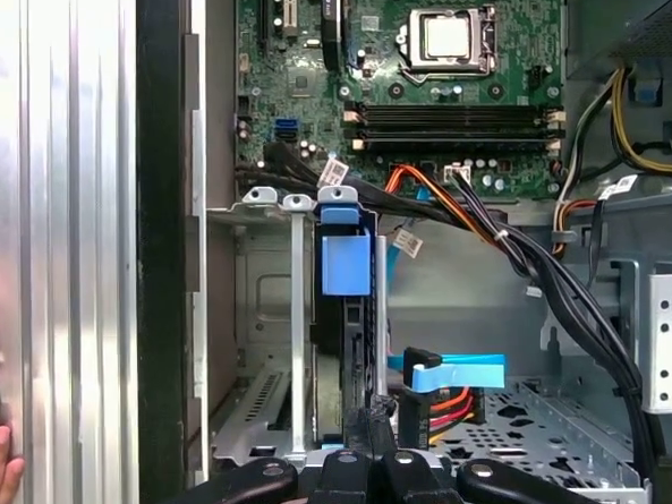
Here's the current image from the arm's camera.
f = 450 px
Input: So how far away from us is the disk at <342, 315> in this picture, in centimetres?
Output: 20.5 cm
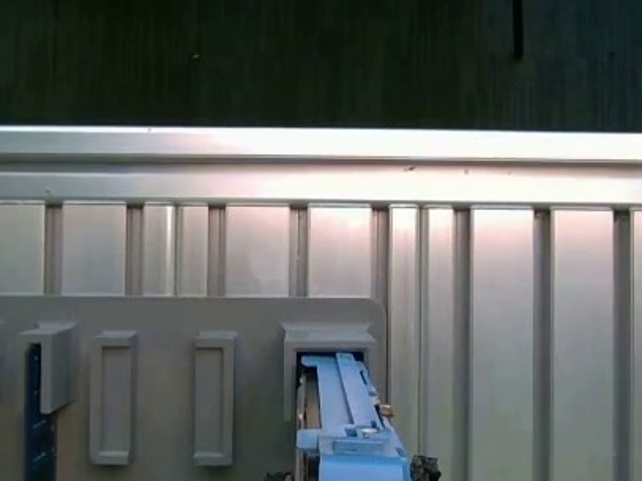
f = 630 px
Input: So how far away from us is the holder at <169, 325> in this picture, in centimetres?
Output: 29.1 cm
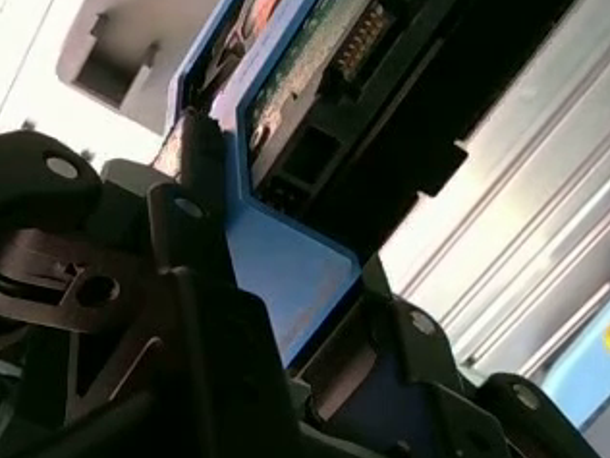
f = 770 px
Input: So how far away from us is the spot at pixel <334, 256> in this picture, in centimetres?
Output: 13.4 cm
